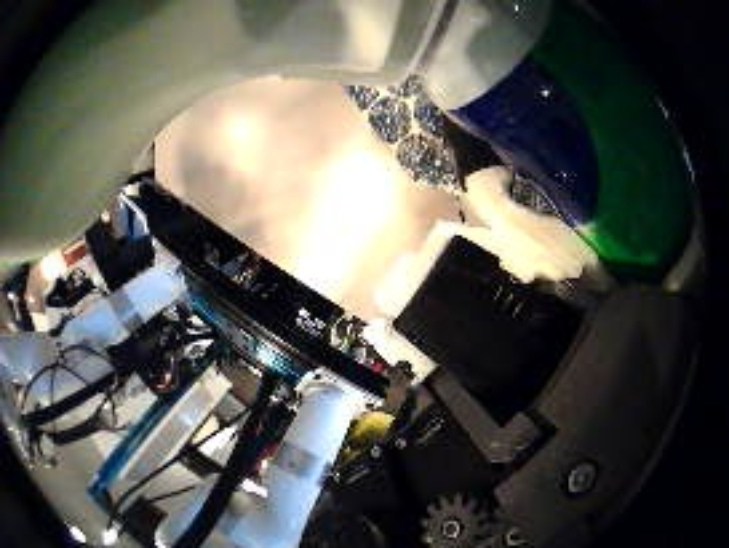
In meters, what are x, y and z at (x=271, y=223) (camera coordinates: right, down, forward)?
(-0.132, -0.073, 0.264)

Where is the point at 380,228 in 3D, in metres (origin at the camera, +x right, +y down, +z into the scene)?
(0.019, -0.052, 0.227)

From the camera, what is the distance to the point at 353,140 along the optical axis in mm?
184

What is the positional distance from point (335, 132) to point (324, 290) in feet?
0.69

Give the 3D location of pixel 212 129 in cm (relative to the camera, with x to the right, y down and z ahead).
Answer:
(-22.2, -22.0, 20.5)

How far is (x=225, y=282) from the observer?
335 mm

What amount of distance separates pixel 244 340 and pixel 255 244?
205 millimetres

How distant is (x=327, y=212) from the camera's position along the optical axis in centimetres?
23.3

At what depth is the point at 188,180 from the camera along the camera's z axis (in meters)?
0.26

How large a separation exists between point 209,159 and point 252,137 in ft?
0.34

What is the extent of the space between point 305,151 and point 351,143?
0.181ft

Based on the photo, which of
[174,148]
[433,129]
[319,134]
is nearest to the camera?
[433,129]

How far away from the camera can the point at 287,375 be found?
1.271 feet

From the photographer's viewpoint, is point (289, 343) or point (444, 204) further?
point (289, 343)

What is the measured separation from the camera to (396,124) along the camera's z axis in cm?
14.1

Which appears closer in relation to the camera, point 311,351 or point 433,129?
point 433,129

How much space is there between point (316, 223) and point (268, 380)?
39.6 cm

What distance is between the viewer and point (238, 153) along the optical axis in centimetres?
21.9

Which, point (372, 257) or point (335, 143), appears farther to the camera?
point (372, 257)

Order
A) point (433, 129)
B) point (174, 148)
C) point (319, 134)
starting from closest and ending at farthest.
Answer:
point (433, 129) < point (319, 134) < point (174, 148)

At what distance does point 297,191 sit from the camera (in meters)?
0.23

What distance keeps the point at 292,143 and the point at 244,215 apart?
0.459 ft

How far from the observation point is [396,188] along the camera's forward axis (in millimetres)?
199
